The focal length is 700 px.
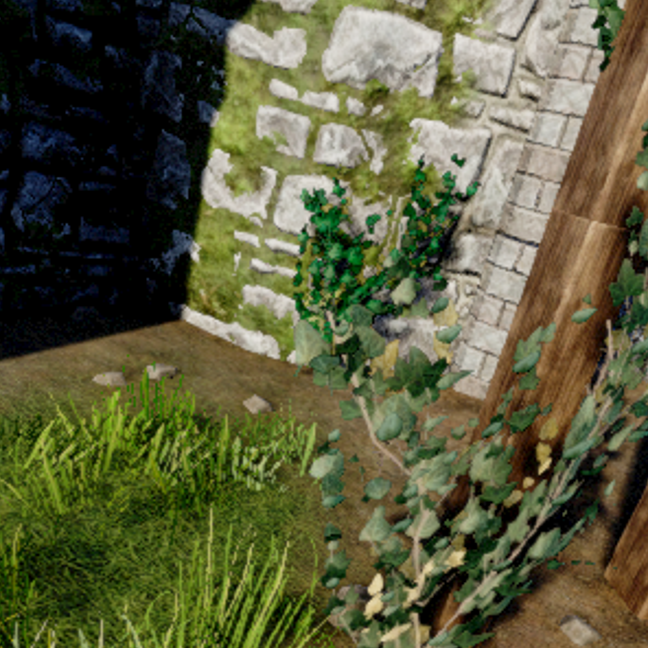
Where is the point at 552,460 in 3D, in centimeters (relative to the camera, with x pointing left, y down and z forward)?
(-97, 59, 293)

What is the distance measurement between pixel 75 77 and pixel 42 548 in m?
4.66

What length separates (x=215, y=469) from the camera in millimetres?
4298

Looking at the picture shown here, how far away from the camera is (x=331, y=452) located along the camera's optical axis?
7.15 feet

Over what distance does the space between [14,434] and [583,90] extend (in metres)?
4.76

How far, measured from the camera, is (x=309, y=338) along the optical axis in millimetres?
2115

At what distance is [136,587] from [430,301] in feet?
13.6

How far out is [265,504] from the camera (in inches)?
161

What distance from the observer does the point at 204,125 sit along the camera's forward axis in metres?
6.63

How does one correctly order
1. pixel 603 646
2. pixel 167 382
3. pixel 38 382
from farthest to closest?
pixel 167 382
pixel 38 382
pixel 603 646

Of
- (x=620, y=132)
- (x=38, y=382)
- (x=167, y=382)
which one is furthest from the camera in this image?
(x=167, y=382)

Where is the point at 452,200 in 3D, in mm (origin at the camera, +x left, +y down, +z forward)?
(-1057, -979, 6015)

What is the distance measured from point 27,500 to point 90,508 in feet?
1.07

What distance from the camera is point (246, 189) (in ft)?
21.1

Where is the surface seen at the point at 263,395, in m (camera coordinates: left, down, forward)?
(0.49, 0.61, 5.69)

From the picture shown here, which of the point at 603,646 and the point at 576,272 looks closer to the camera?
the point at 576,272

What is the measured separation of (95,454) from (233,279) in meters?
2.78

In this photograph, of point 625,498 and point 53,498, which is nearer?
point 53,498

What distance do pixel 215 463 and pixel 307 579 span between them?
1203 millimetres

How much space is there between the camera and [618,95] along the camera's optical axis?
104 inches

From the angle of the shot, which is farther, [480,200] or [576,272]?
[480,200]

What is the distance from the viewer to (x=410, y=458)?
2.27 m

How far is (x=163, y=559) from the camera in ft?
11.0
